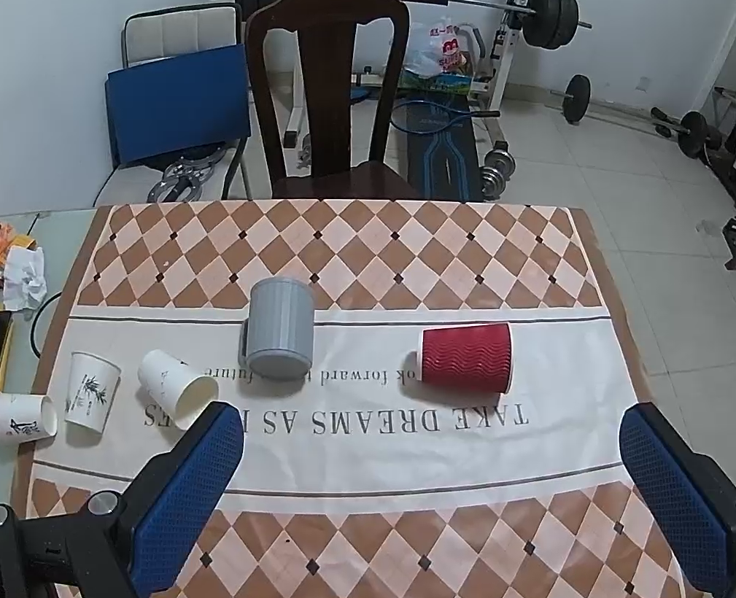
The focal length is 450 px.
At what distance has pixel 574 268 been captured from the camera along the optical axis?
665 mm

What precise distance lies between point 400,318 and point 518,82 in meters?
2.260

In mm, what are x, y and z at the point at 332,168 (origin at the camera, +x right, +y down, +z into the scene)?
(-107, -369, 1240)

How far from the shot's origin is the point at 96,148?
43.58 inches

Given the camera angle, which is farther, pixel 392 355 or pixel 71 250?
pixel 71 250

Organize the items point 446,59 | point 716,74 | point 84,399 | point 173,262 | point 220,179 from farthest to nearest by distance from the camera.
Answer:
point 716,74, point 446,59, point 220,179, point 173,262, point 84,399

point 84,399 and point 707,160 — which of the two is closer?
point 84,399

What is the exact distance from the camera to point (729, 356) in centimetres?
136.8

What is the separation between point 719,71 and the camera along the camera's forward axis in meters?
1.940

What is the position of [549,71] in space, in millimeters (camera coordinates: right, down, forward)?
(1016, -1319, 2200)

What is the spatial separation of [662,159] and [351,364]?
8.309 ft

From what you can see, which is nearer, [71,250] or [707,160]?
[71,250]

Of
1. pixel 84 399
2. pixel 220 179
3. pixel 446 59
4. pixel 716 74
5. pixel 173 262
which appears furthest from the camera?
pixel 716 74

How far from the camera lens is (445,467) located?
0.487 m

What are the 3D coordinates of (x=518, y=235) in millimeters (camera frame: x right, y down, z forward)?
(243, -103, 699)

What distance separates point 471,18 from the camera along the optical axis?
6.464 feet

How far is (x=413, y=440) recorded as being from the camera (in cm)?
50.6

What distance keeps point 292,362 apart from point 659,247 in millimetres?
1864

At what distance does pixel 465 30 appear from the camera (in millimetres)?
1980

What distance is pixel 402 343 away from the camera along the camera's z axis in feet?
1.903

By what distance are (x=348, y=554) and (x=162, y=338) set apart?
0.364 metres

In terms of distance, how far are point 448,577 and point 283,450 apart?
9.17 inches

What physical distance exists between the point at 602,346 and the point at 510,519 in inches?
11.39
